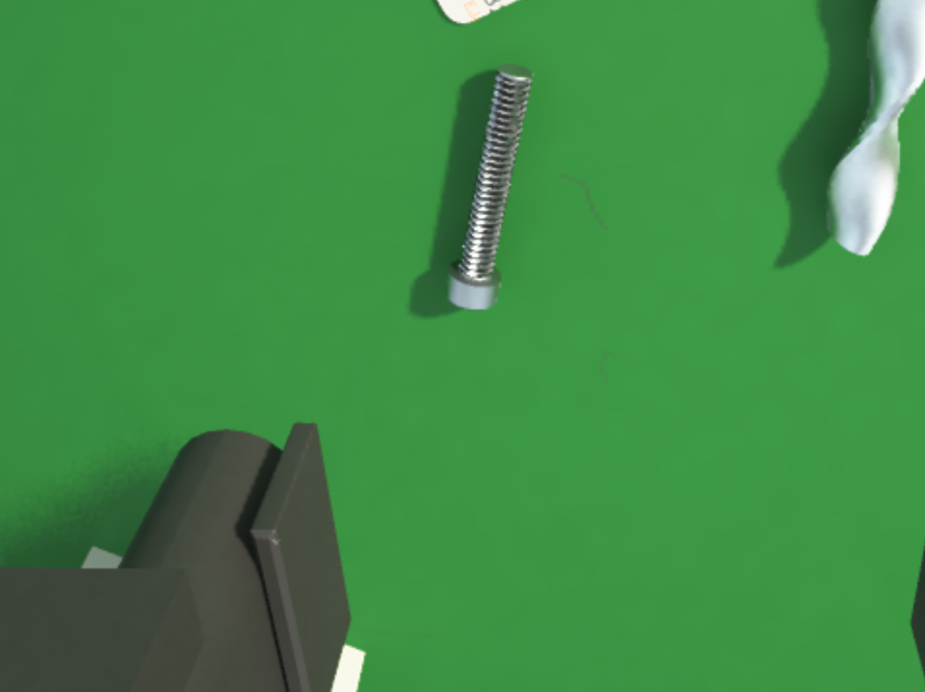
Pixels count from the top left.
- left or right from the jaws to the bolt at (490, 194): left
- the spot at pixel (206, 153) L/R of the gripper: left
